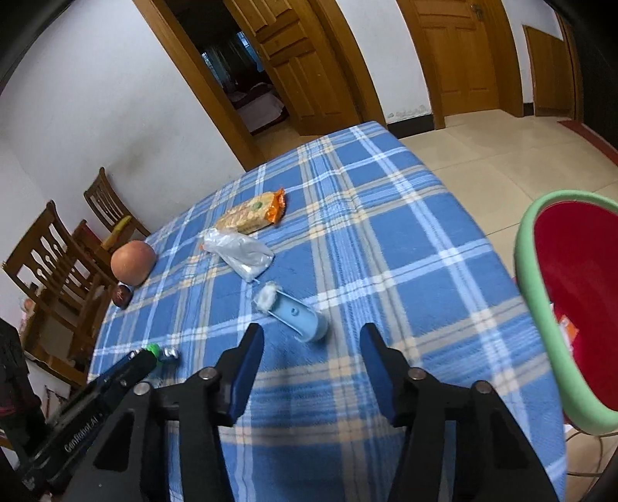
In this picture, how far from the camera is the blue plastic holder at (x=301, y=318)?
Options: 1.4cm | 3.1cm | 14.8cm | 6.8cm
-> 14.8cm
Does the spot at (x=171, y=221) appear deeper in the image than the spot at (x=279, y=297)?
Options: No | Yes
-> Yes
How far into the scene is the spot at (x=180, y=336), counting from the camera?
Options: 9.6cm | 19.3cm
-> 19.3cm
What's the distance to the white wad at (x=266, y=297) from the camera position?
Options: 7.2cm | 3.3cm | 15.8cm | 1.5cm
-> 15.8cm
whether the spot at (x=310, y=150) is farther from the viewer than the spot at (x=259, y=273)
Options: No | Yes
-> Yes
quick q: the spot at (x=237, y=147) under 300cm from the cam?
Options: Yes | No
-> Yes
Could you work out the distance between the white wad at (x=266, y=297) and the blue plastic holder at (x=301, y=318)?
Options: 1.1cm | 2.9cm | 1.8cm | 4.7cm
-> 2.9cm
